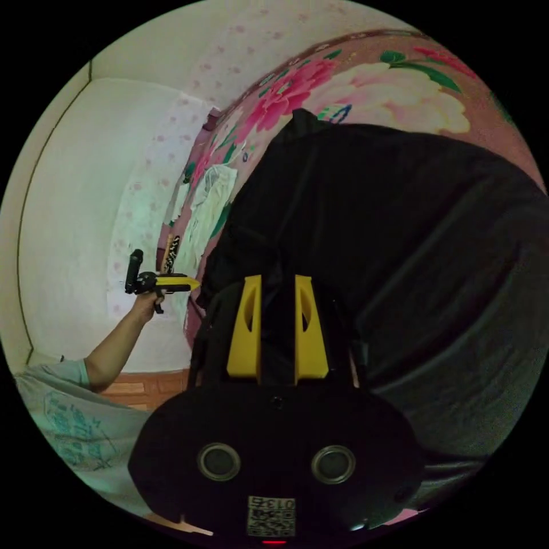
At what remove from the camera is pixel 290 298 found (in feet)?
0.785

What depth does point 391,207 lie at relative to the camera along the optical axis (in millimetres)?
148

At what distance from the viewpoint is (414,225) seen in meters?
0.129

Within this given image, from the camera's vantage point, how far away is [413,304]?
0.125 metres

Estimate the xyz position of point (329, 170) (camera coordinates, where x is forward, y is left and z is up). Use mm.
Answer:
(212, -85, 173)

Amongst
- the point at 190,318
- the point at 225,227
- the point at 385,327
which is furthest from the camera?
the point at 190,318

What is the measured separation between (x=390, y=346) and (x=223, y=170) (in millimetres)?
729

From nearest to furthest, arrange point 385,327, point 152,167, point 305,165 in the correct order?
point 385,327 → point 305,165 → point 152,167

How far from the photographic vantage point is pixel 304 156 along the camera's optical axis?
251mm

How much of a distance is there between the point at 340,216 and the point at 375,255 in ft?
0.241

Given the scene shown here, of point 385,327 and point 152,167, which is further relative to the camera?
point 152,167

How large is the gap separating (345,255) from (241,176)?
45.2cm

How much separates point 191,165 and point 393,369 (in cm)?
212.9

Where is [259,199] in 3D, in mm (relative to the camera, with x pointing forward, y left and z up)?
(335, 38, 180)

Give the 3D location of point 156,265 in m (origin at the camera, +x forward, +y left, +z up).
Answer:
(1.574, 1.411, 0.166)

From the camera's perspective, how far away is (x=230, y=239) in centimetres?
39.7

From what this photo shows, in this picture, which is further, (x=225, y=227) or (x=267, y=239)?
(x=225, y=227)

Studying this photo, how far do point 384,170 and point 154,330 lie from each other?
96.95 inches

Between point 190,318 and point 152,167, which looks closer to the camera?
point 190,318

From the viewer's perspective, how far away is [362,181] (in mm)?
175

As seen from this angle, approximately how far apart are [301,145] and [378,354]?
37.8cm

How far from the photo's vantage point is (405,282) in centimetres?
13.3

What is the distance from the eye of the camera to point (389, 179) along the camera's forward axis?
148 millimetres
